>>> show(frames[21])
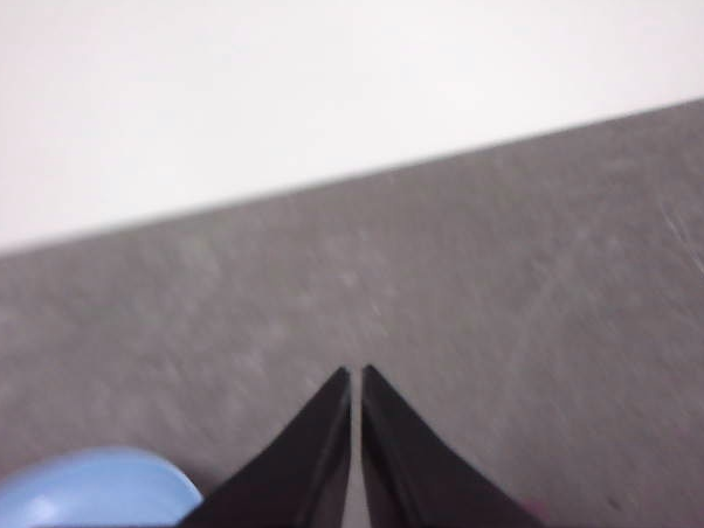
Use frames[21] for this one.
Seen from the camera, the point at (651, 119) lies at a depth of 26 in.
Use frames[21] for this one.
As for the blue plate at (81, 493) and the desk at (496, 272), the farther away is the desk.
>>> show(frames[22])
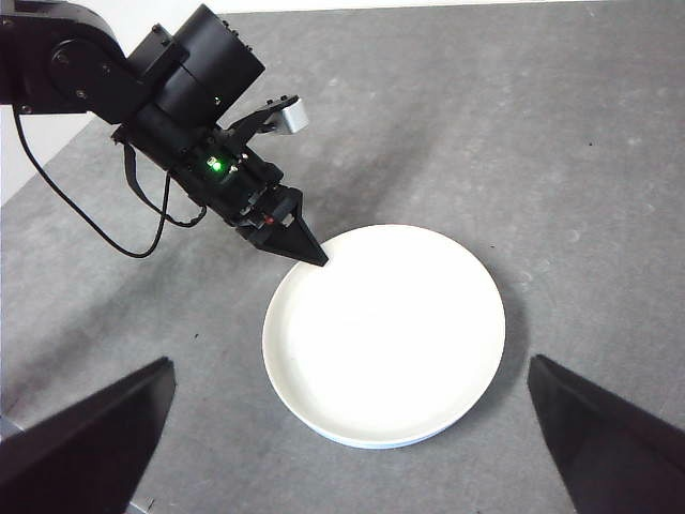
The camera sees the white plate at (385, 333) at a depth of 17 in.
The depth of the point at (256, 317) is 19 in.
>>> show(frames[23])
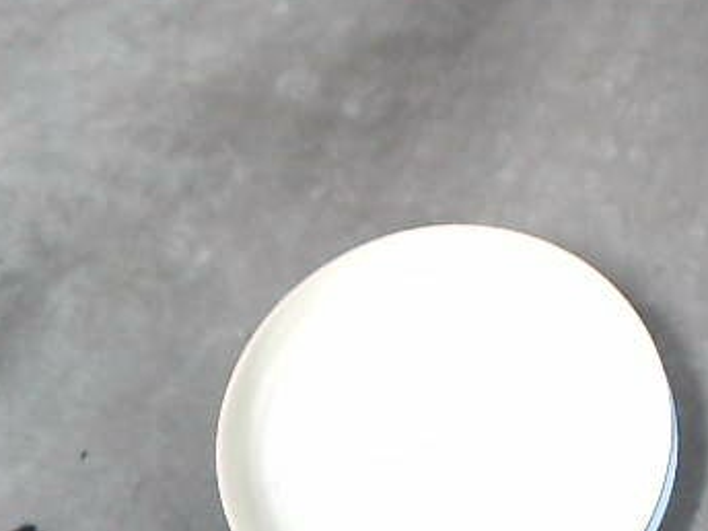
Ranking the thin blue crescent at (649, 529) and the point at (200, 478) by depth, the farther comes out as the point at (200, 478).
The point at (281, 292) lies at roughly 21 in from the camera.
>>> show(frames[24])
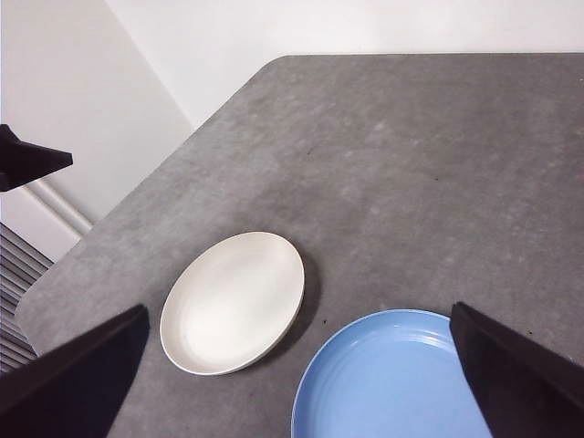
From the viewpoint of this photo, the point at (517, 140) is 21 in away.
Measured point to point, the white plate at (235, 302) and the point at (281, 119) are 16 in apart.
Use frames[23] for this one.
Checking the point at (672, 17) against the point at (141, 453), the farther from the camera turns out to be the point at (672, 17).
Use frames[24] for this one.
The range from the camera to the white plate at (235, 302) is 21 in.
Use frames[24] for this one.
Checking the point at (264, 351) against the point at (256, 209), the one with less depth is the point at (264, 351).
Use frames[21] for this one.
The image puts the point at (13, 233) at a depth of 31 in.
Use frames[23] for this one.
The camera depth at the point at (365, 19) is 26 in.
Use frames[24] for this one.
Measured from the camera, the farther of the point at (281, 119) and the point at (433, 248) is the point at (281, 119).
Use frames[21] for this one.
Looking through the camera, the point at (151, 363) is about 17 in away.
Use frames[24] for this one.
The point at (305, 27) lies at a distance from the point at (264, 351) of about 28 in.
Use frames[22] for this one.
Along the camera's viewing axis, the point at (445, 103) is 25 in out.
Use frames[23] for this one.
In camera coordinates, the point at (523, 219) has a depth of 20 in.
